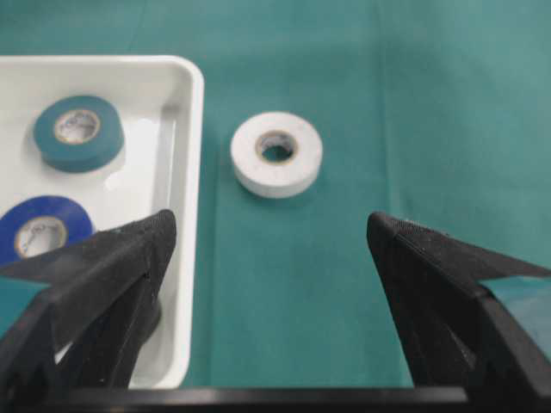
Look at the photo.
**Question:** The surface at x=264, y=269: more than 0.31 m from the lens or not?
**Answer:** Yep.

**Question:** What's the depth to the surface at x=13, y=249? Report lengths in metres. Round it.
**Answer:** 0.39

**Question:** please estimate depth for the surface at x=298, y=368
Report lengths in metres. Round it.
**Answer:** 0.38

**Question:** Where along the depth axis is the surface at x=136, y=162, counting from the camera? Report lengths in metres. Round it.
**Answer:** 0.46

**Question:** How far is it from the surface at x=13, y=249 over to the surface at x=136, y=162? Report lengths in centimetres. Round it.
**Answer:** 12

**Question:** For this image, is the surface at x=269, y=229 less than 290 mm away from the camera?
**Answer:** Nope.

